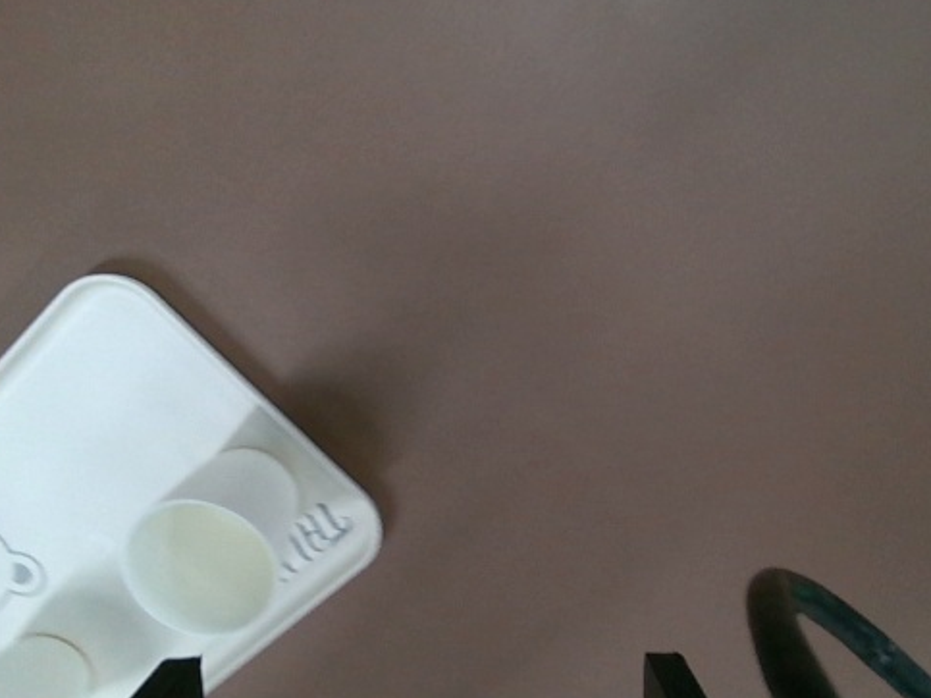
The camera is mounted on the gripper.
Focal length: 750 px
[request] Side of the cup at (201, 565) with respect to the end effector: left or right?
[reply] left
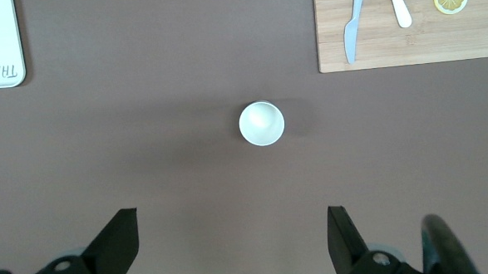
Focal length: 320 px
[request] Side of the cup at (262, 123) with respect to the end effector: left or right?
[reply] right
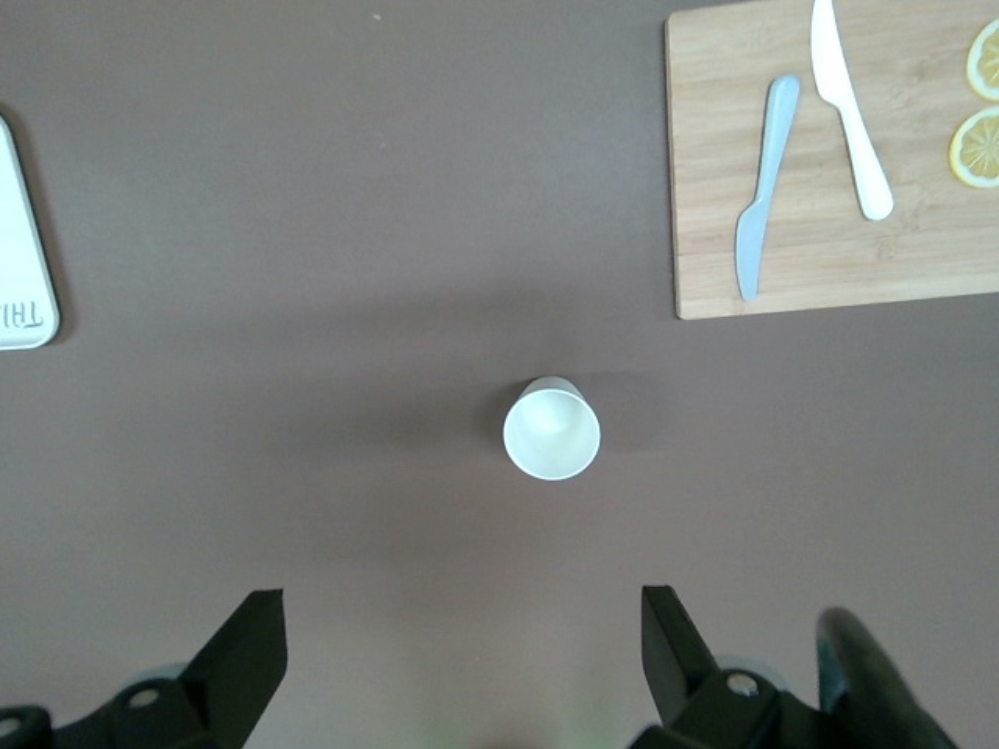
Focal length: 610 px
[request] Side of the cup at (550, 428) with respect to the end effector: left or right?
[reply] right
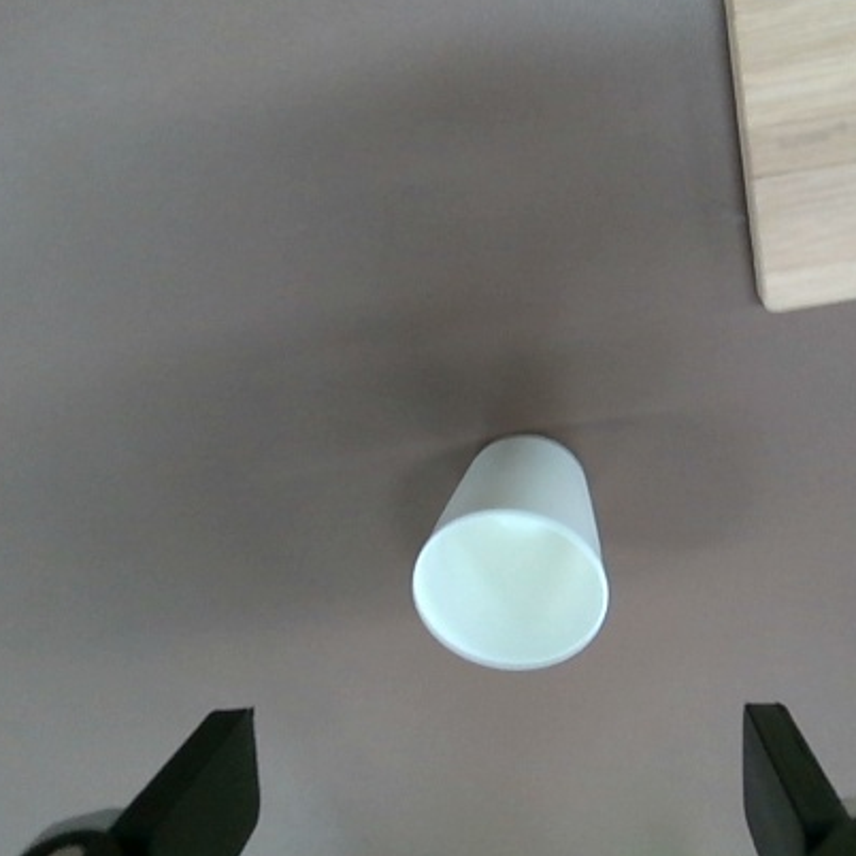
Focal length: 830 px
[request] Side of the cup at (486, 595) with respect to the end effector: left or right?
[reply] left
